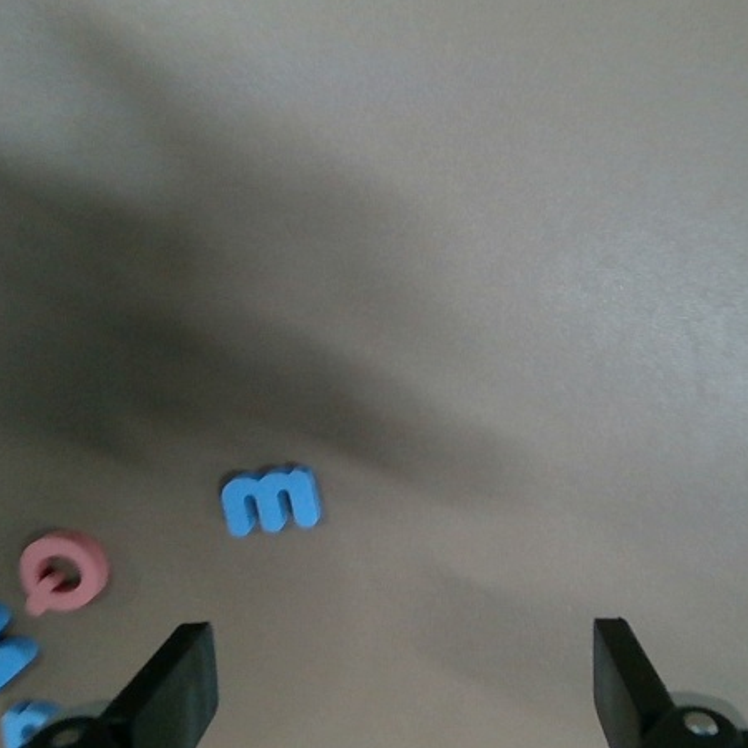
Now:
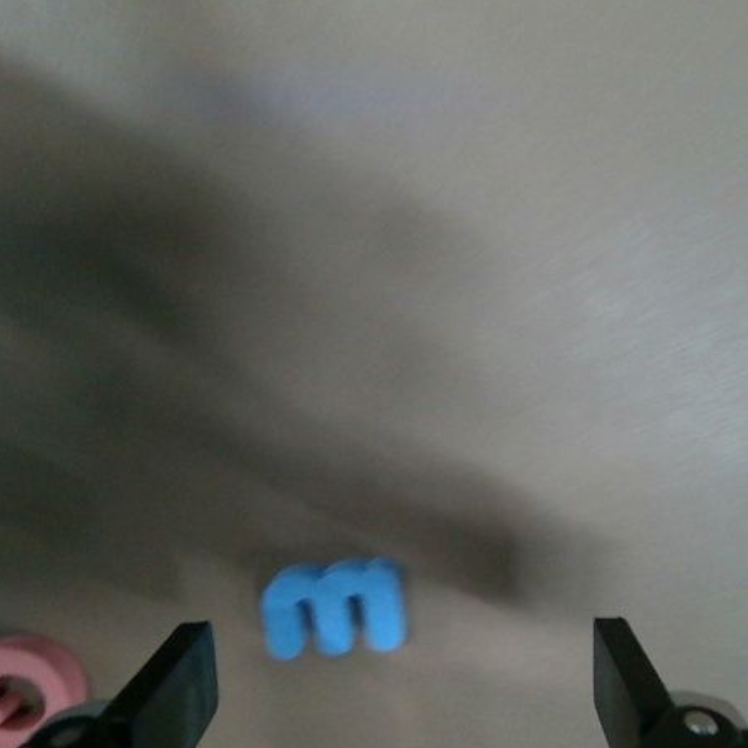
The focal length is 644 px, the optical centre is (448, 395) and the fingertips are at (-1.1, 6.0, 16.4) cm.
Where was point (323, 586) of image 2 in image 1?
[262, 485]
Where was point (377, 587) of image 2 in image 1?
[298, 484]
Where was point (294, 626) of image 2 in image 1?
[244, 513]
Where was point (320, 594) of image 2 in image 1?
[260, 491]
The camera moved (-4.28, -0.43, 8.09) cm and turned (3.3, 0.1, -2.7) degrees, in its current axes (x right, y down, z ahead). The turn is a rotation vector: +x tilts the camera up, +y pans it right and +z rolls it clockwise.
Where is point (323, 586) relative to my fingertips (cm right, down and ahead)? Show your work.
Match in image 1: (262, 485)
Lens distortion: small
With the camera's turn undone = (262, 485) rotated by (-3.3, -0.1, 2.7) degrees = (254, 514)
Shift in y = 514 - 586 = -72 px
Pixels from centre = 514 - 395 = 119 px
Depth = (focal length * move down - pixels from centre * move ahead) / shift = (644 * (-0.43) - 119 * 8.09) / (-72) = (-276.92 - 962.71) / (-72) = -1239.63 / (-72) = 17.2 cm
Right of the camera = (x - centre x) * depth / focal length = (323 - 448) * 17.2 / 644 = -3.3 cm
Down from the camera = (y - centre y) * depth / focal length = (586 - 395) * 17.2 / 644 = 5.1 cm
Offset = (right, down, depth) - fingertips = (-3.3, 5.1, 17.2) - (-1.1, 6.0, 16.4) = (-2.2, -0.9, 0.8) cm
If I closed now, would that point be between the fingertips? maybe
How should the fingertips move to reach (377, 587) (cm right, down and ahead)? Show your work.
Match in image 1: (298, 484)
Lens distortion: small
With the camera's turn undone = (298, 484) rotated by (-3.3, -0.1, 2.7) degrees = (290, 515)
Shift in x = 290 - 377 = -87 px
Pixels from centre = 290 - 448 = -158 px
Depth = (focal length * move right - pixels from centre * move ahead) / shift = (644 * (-4.28) - (-158) * 8.09) / (-87) = (-2756.32 - (-1278.22)) / (-87) = -1478.1 / (-87) = 17.0 cm
Right of the camera = (x - centre x) * depth / focal length = (377 - 448) * 17.0 / 644 = -1.9 cm
Down from the camera = (y - centre y) * depth / focal length = (587 - 395) * 17.0 / 644 = 5.1 cm
Offset = (right, down, depth) - fingertips = (-1.9, 5.1, 17.0) - (-1.1, 6.0, 16.4) = (-0.8, -0.9, 0.6) cm
If I closed now, would that point be between the fingertips? maybe
